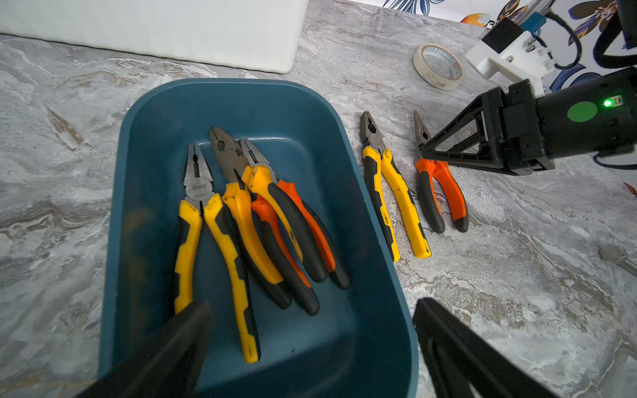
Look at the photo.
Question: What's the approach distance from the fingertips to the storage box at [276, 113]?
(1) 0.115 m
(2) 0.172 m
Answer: (2)

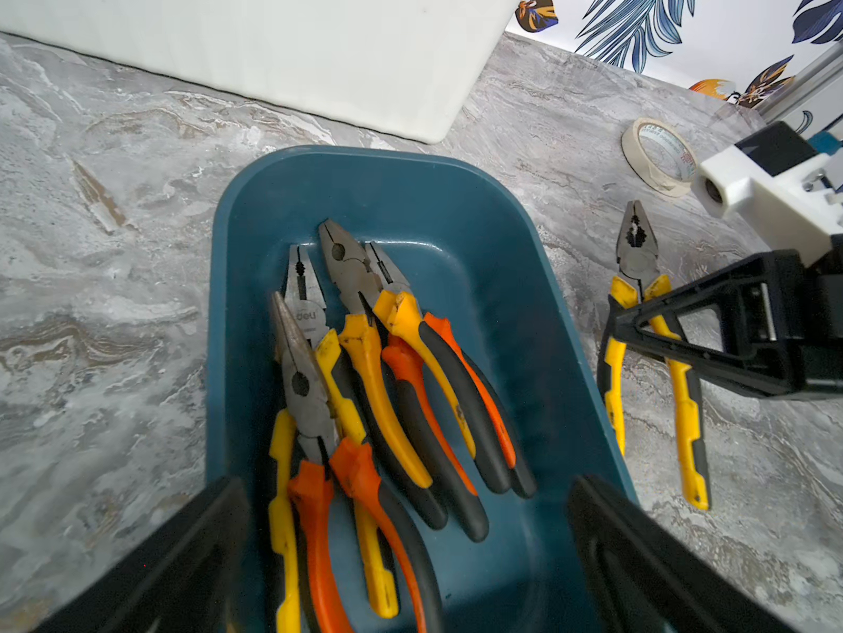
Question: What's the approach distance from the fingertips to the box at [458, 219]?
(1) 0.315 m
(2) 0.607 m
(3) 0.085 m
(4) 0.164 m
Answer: (4)

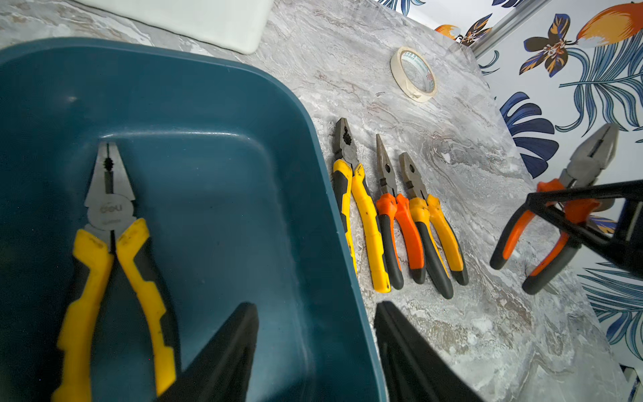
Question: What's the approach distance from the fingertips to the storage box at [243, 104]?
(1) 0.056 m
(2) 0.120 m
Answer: (2)

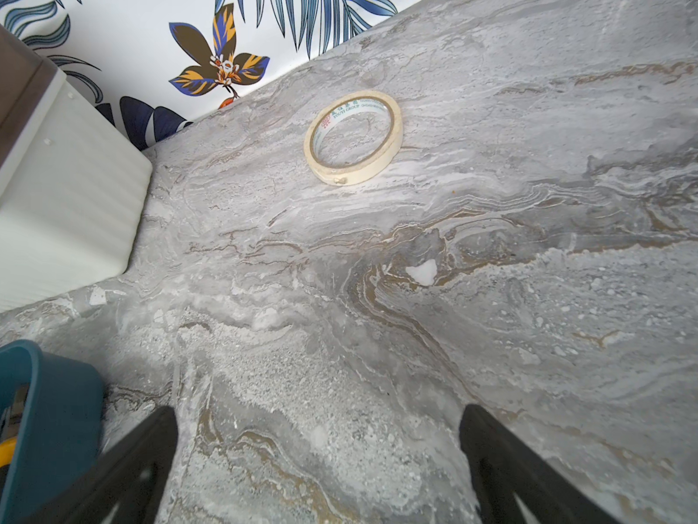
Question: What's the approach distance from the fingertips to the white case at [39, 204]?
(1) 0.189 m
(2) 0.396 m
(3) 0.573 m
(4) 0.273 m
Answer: (1)

